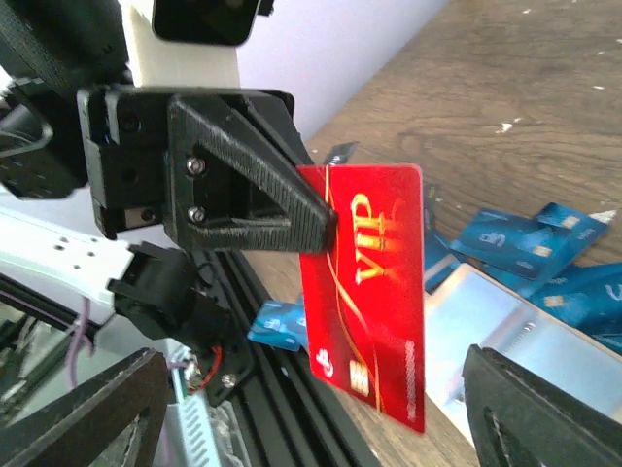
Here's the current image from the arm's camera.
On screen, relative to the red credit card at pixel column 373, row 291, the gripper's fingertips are lower.
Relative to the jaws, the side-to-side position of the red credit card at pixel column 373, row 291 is 1.8 centimeters right.
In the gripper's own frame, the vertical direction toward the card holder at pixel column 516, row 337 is down.
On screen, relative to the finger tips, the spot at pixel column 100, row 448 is lower.
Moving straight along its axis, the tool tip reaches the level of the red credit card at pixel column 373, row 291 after 2.9 centimeters.
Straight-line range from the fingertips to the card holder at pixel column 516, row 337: 22.8 centimeters.
